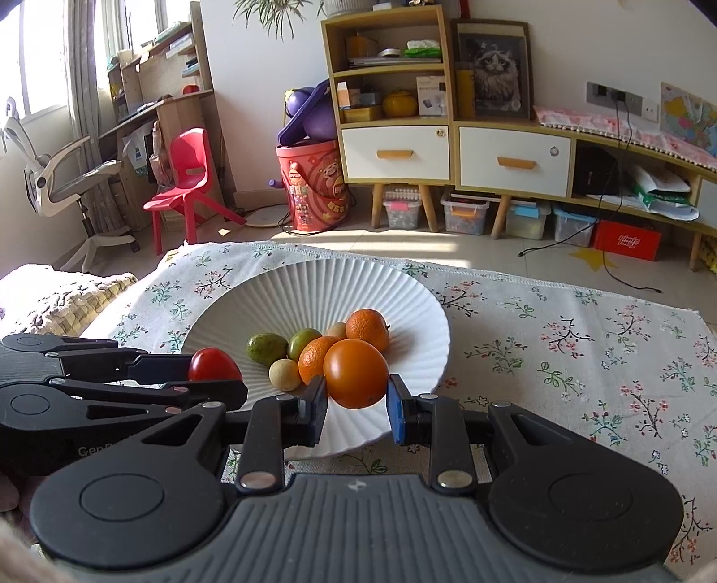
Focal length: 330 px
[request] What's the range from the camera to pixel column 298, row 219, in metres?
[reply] 1.26 metres
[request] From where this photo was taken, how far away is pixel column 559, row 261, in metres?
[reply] 0.92 metres
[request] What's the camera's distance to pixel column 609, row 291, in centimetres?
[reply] 78 centimetres
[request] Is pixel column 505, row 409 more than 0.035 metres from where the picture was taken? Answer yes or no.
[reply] yes
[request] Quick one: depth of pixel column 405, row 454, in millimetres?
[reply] 196 millimetres
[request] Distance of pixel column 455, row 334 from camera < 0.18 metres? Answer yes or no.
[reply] no
